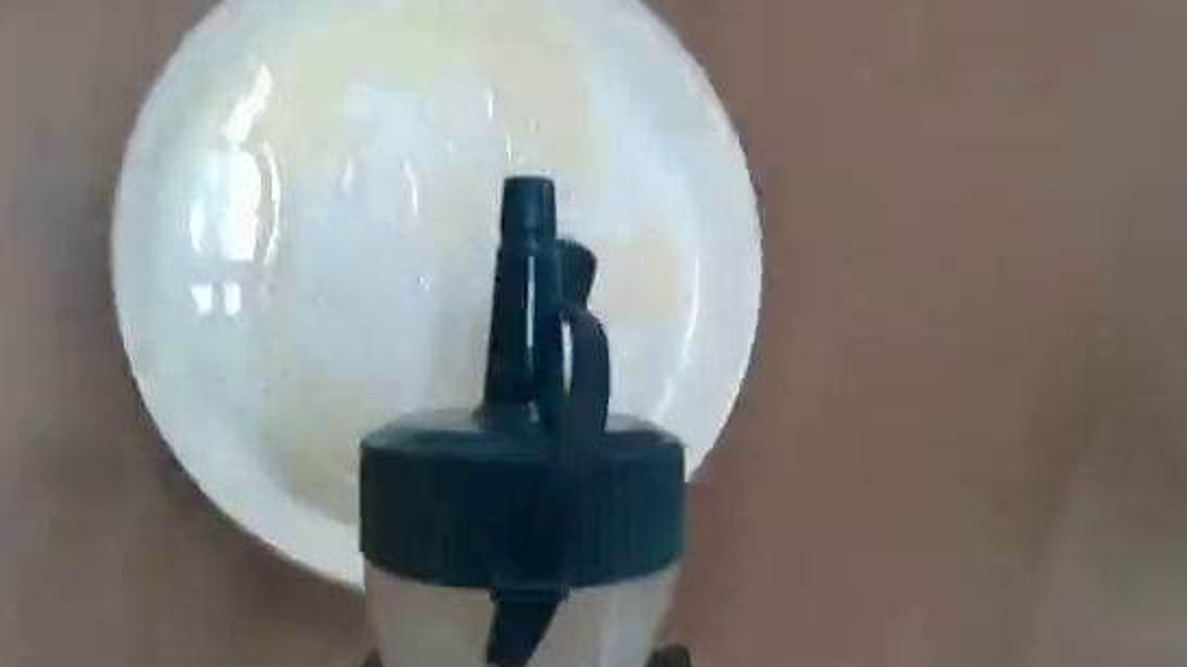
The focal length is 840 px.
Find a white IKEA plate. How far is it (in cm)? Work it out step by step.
Position in the image: (335, 129)
Endpoints: (121, 338), (730, 129)
Size in the image = sqrt((730 - 121)^2 + (338 - 129)^2) = 644 px
True size ≈ 18.0 cm
Depth = focal length * true size / size in the image = 840 * 18.0 / 644 = 23.5 cm
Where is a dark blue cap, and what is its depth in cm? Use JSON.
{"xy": [527, 498], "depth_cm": 10.2}
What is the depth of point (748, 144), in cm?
28.3
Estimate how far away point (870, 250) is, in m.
0.309
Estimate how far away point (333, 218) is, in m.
0.235
